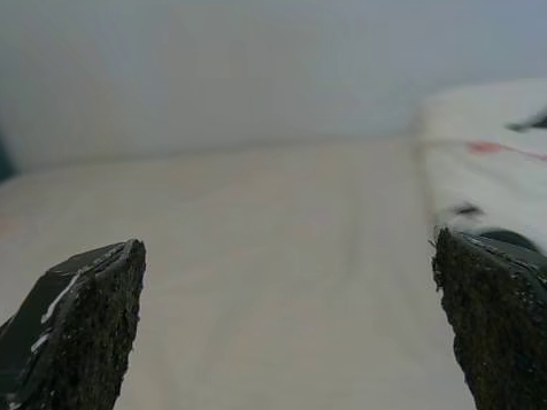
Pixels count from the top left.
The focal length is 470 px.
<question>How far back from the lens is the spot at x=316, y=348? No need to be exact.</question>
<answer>19 inches</answer>
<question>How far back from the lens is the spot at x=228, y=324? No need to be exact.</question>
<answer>21 inches</answer>
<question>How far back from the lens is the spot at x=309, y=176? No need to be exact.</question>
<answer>35 inches</answer>
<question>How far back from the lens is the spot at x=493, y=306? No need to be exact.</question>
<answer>3 inches</answer>
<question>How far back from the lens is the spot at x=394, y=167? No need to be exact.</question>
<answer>34 inches</answer>
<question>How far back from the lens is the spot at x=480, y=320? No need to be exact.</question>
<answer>3 inches</answer>
